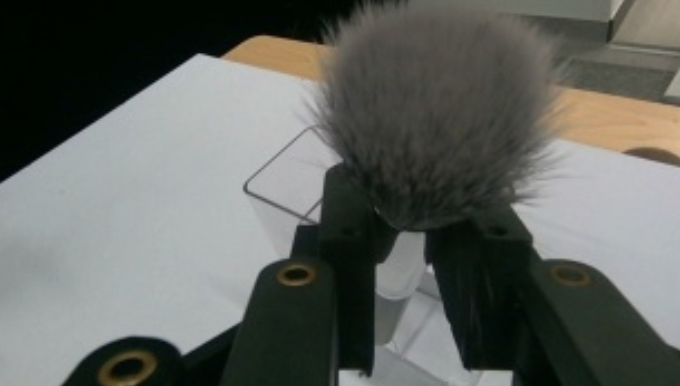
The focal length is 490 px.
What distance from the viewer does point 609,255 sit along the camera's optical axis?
291 mm

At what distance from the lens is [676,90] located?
1.307 metres

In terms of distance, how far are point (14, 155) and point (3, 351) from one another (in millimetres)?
706

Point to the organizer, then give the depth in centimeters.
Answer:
[288,179], 27.7 centimeters

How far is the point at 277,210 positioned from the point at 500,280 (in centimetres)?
17.5

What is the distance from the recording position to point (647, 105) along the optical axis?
0.407 metres

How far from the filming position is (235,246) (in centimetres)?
37.4

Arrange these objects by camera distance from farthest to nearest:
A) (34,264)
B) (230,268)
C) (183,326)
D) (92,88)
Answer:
(92,88)
(34,264)
(230,268)
(183,326)

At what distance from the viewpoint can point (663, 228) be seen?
0.295 metres

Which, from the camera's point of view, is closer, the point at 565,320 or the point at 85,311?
the point at 565,320

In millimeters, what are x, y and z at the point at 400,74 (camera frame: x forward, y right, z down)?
(74, 9, -18)

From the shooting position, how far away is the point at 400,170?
76 millimetres

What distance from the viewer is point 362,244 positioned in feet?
0.260

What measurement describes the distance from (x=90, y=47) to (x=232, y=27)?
1.257ft

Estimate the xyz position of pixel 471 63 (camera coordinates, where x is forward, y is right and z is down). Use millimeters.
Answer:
(74, 20, -20)

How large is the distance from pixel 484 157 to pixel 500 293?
2.2 centimetres

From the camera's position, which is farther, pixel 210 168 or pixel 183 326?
pixel 210 168

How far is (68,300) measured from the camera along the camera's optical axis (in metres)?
0.377
